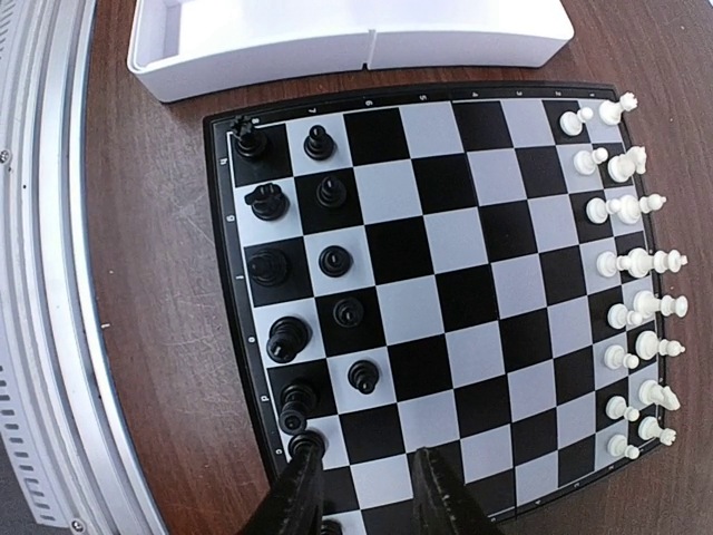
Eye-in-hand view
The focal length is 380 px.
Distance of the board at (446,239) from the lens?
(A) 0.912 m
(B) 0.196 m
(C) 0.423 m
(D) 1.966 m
B
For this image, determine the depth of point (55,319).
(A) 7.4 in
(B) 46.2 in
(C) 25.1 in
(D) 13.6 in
A
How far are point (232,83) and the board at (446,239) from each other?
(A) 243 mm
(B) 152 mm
B
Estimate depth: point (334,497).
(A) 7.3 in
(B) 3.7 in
A
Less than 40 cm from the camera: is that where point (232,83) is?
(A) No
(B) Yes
B
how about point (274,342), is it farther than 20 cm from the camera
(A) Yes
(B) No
B
